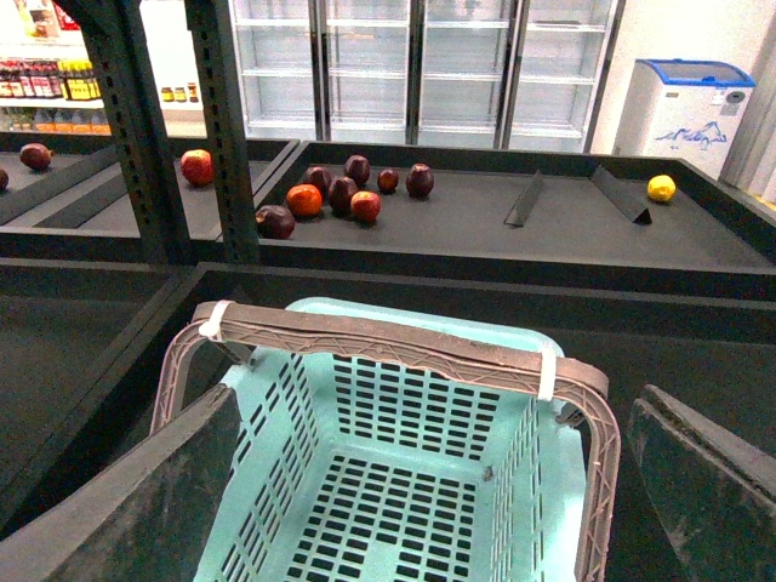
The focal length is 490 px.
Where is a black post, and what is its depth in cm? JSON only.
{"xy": [209, 21], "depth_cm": 64.0}
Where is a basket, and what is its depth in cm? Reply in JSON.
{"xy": [386, 469], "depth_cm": 57.1}
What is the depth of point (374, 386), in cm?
56.0
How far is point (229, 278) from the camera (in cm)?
84.0
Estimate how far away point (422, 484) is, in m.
0.56
